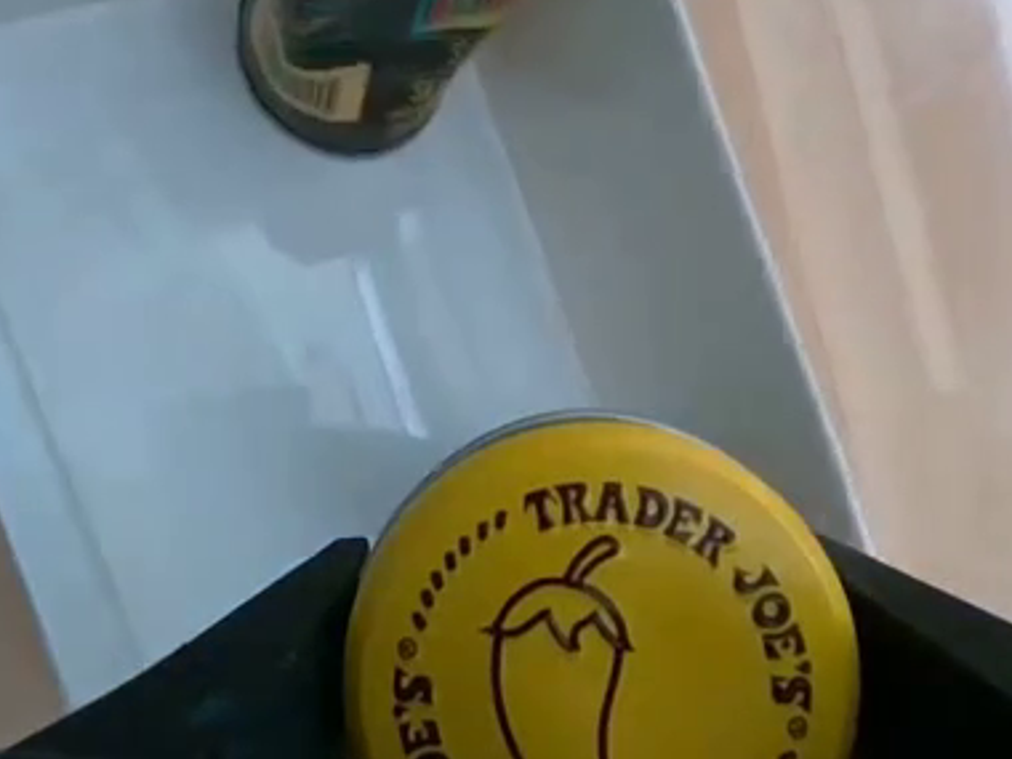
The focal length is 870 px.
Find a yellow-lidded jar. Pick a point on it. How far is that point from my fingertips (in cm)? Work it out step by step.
Where the fingertips would meet: pixel (563, 580), depth ≈ 10.9 cm
Yellow-lidded jar: pixel (597, 659), depth ≈ 7.6 cm
Forward = object depth - fingertip depth = 7.6 - 10.9 = -3.3 cm
Right of the fingertips ≈ 0.0 cm
Down from the fingertips ≈ 0.1 cm
Straight-line distance = √(forward² + right² + down²) = √((-3.3)² + 0.0² + 0.1²) = 3.3 cm
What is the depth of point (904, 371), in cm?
25.6
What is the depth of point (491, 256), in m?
0.22
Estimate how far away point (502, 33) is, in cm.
20.4
